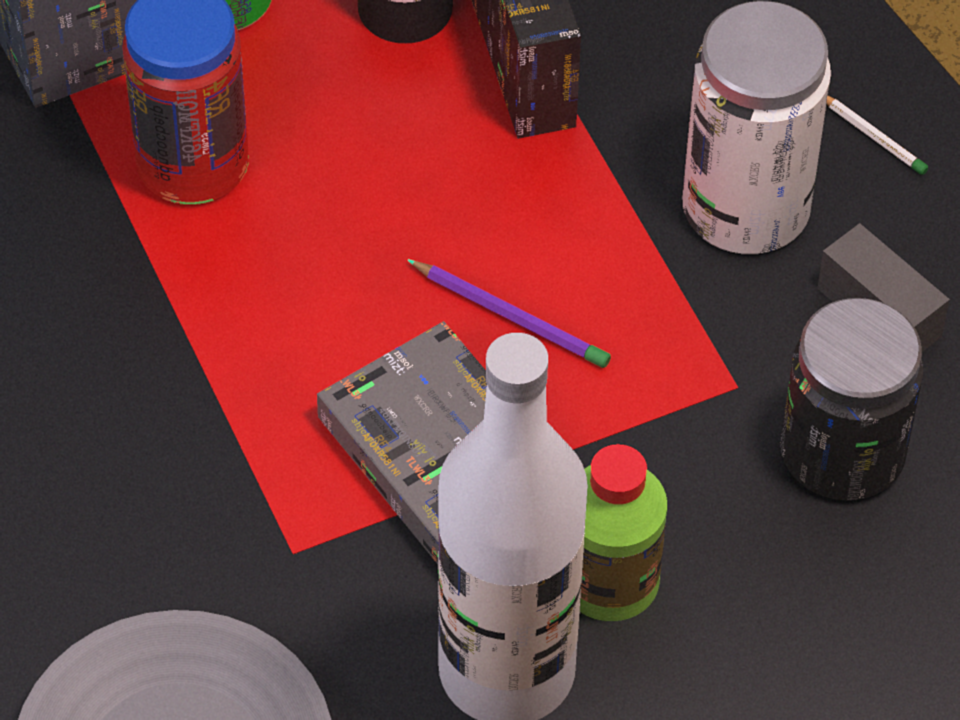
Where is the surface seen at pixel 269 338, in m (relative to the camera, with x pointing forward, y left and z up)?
(2.056, 0.124, 0.013)

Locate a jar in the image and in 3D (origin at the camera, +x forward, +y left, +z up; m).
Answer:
[852, 399], at (1.911, -0.204, -0.022)

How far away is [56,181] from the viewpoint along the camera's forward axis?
2121mm

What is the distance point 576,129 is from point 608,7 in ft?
0.33

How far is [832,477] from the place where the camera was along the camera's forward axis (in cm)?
197.3

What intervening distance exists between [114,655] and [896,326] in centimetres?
46.9

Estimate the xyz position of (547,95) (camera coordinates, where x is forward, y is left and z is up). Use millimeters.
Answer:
(2113, -41, 160)

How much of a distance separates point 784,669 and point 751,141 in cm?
30.4

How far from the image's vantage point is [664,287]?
2.08 metres

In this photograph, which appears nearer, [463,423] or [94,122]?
[463,423]

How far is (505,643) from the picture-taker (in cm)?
183.8

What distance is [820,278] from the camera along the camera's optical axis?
2.07 m

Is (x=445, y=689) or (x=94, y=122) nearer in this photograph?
(x=445, y=689)

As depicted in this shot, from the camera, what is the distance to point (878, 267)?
2.04 meters

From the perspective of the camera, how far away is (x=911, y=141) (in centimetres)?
214.5

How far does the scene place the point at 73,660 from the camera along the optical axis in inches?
75.27

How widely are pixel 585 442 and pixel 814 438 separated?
0.14 m
